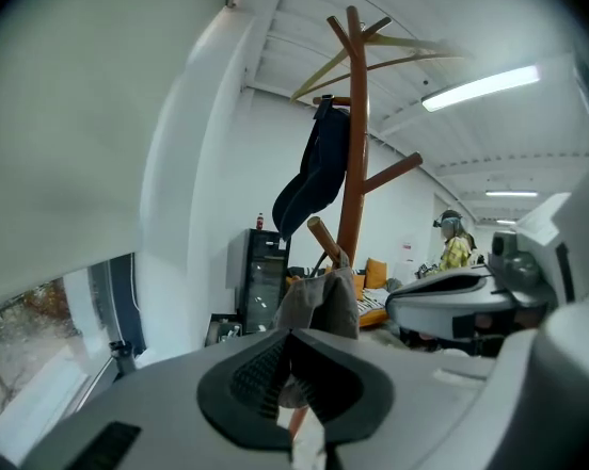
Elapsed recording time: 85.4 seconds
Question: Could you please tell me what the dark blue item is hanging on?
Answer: The wooden coat stand

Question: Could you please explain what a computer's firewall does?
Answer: A firewall monitors network traffic and blocks connections that its rules don't allow.

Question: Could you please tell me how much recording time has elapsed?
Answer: The elapsed recording time is 85.4 seconds.

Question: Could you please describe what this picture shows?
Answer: A gripper's wide-angle view shows a wooden coat stand with a dark blue item hanging on it and a grey cloth near the gripper, in a white room with a black glass-fronted cabinet, orange cushions and a person in the background.

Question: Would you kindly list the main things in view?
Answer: Coat stand, dark blue item, grey cloth, black cabinet, orange cushions, window, ceiling lights, person

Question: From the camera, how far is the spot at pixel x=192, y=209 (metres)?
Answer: The distance from the camera to the spot at pixel x=192, y=209 is 0.605 meters.

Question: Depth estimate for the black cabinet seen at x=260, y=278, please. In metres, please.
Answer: The distance from the camera to the black cabinet seen at x=260, y=278 is 1.427 meters.

